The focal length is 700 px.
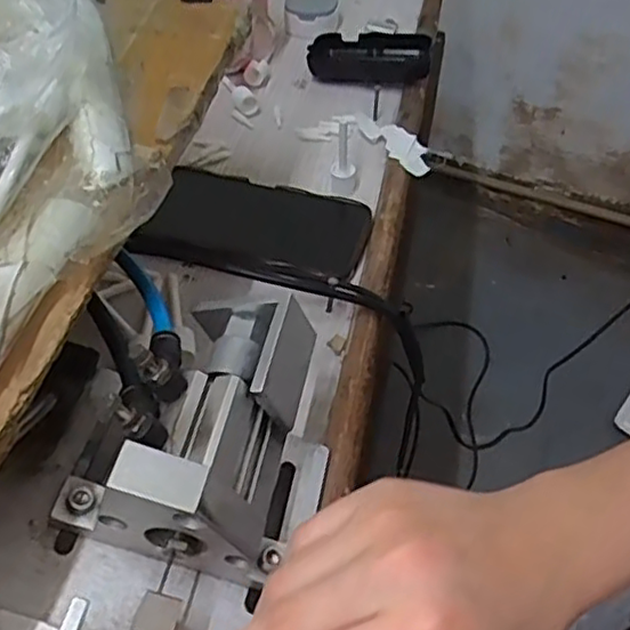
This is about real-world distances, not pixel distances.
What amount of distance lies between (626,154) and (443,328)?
20.00 inches

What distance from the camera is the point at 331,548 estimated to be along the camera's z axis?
0.827 ft

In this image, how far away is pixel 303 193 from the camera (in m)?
0.54

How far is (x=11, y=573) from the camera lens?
30.9 centimetres

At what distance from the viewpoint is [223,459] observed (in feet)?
1.00

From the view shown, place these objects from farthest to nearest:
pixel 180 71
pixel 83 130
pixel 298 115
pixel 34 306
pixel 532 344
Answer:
1. pixel 532 344
2. pixel 298 115
3. pixel 180 71
4. pixel 83 130
5. pixel 34 306

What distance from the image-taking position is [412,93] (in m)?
0.64

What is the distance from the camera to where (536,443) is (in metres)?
1.44

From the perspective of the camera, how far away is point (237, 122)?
2.006ft

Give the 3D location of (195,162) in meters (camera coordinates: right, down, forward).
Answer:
(-0.097, -0.124, 0.571)

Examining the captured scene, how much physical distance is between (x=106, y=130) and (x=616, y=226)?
4.653ft

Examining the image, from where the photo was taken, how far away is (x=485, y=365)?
1411 millimetres

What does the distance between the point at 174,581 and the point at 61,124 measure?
227 mm

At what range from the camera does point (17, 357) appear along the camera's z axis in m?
0.28

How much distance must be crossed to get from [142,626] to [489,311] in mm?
1235

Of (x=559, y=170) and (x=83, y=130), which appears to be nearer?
(x=83, y=130)

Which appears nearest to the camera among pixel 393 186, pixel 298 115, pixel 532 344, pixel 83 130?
pixel 83 130

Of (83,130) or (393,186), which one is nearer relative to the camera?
(83,130)

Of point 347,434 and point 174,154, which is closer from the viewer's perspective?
point 174,154

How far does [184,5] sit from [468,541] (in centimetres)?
35.8

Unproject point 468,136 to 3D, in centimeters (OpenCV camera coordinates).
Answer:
(34.8, -40.5, 156.9)

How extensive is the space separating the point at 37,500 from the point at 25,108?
0.590 feet

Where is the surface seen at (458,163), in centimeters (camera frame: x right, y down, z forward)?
(33.8, -35.7, 163.6)
